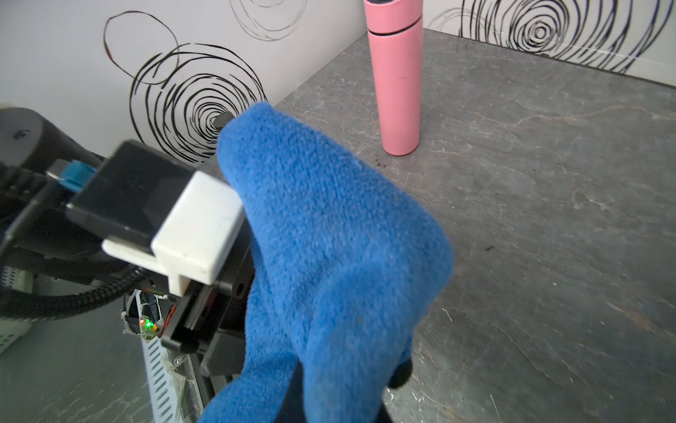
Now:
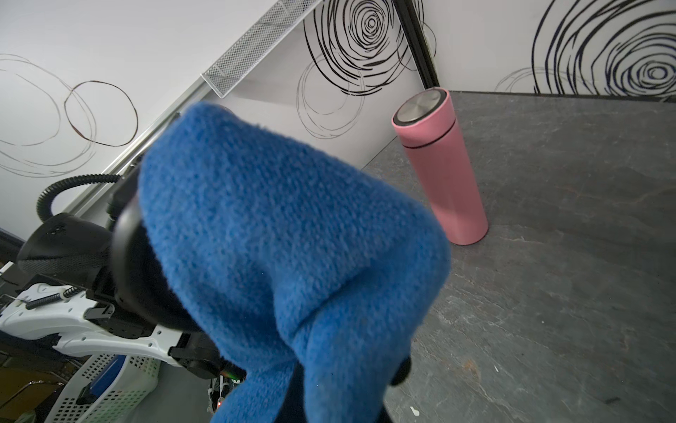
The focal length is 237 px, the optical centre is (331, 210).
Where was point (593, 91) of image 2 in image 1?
[498, 41]
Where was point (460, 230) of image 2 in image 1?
[400, 139]
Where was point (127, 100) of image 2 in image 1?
out of view
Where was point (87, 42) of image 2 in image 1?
out of view
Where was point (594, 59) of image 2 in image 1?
[506, 10]
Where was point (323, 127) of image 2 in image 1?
[257, 23]
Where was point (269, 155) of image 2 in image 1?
moved
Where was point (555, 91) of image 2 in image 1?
[473, 36]
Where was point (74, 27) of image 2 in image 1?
out of view
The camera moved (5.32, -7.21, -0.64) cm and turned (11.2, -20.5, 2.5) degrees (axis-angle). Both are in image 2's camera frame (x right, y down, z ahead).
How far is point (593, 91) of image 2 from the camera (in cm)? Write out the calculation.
Match in image 1: (498, 41)
Lens distortion: small, but non-square pixels can throw off triangulation
Depth ~ 41.9 cm
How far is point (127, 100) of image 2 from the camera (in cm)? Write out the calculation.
Match in image 1: out of view, so can't triangulate
Depth ~ 49.3 cm
